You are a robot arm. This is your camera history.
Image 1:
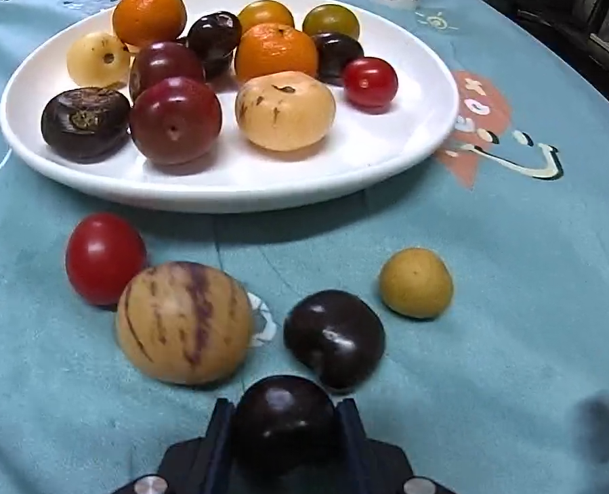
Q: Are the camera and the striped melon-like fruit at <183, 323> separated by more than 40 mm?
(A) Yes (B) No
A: (A) Yes
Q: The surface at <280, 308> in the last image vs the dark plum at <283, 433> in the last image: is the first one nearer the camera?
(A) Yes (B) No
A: (B) No
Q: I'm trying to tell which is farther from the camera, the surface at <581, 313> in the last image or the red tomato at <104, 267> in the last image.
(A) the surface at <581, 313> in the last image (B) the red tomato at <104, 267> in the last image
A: (A) the surface at <581, 313> in the last image
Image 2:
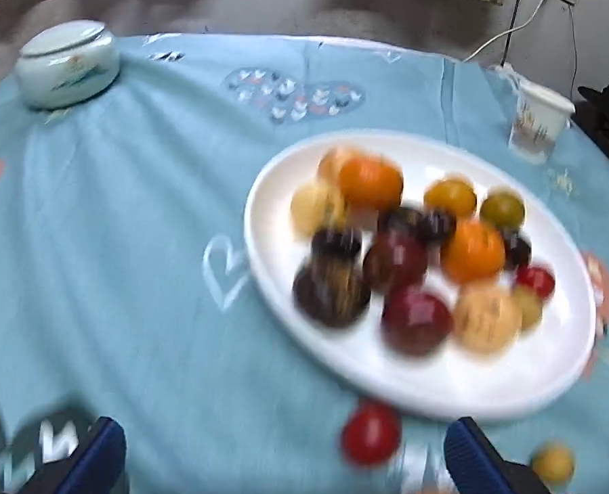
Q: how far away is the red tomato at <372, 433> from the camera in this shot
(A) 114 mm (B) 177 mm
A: (B) 177 mm
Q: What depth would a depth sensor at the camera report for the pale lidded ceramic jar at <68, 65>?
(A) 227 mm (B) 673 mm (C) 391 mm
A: (C) 391 mm
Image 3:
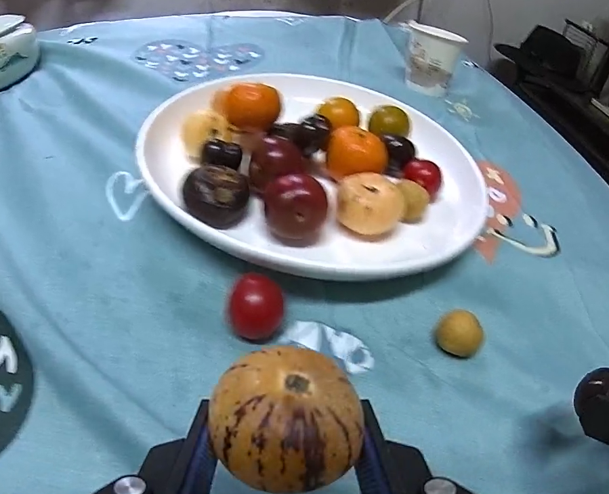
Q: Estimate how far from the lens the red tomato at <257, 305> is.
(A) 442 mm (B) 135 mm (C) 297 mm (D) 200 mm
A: (D) 200 mm
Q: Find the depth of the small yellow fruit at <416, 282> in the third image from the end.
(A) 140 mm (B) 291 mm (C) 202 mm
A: (A) 140 mm
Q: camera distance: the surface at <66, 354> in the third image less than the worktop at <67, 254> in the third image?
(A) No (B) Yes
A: (B) Yes
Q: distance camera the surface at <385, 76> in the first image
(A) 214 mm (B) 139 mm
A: (A) 214 mm
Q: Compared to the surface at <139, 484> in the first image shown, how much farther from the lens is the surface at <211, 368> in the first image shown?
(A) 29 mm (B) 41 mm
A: (B) 41 mm
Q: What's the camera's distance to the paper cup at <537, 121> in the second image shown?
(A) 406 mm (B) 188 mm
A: (A) 406 mm
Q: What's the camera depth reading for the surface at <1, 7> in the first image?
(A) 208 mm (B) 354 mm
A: (B) 354 mm
